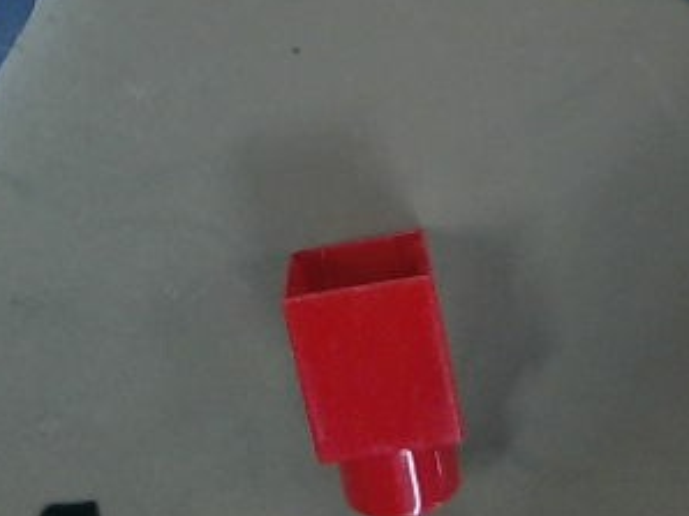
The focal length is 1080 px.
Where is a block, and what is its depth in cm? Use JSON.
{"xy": [373, 371], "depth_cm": 21.7}
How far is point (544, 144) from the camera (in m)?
0.239
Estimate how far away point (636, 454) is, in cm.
25.3
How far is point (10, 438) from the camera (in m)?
0.255
